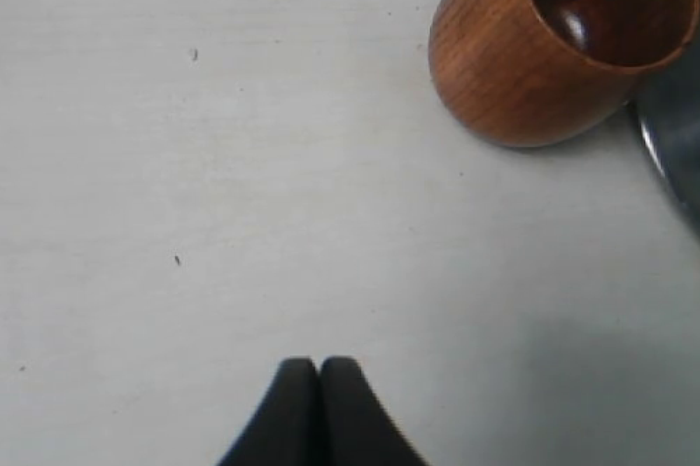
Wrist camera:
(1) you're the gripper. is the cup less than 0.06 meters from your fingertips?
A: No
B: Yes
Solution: A
